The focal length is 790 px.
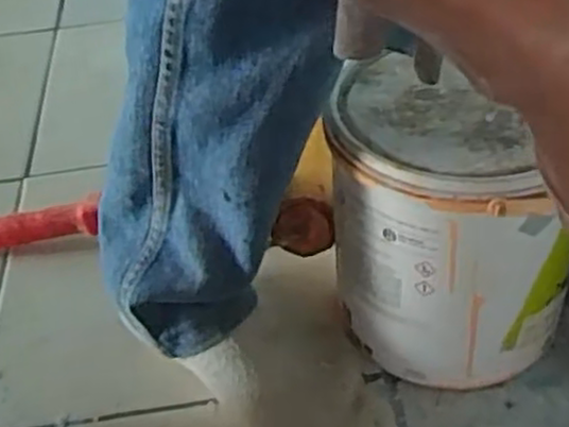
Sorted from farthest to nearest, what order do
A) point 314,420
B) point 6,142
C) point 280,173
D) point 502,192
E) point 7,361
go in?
1. point 6,142
2. point 7,361
3. point 314,420
4. point 280,173
5. point 502,192

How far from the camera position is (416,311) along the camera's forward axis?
0.516 m

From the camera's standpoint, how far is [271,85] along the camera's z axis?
1.435ft

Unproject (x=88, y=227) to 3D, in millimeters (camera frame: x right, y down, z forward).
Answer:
(-171, 13, 696)

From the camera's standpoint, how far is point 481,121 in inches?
19.06

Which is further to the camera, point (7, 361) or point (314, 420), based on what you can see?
point (7, 361)

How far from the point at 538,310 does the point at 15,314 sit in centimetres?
41.7

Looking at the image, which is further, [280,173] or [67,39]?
[67,39]

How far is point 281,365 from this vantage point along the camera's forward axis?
1.829 feet

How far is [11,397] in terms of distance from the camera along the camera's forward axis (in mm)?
591

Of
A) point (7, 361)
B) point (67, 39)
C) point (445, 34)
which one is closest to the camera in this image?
point (445, 34)

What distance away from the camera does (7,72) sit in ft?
4.078

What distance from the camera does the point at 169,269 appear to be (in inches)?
20.76

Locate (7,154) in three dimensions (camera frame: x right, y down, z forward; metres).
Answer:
(-0.411, -0.088, 1.191)

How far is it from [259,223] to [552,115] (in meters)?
0.241

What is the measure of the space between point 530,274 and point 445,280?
0.056 metres

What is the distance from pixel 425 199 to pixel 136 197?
194mm

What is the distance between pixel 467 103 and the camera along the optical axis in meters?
0.497

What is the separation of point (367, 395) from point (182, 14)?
300mm

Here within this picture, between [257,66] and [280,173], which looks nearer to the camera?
[257,66]

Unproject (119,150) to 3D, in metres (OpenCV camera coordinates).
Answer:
(-0.105, -0.040, 0.509)

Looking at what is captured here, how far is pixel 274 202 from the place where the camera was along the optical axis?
1.608 feet

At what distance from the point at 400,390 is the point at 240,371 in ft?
0.396
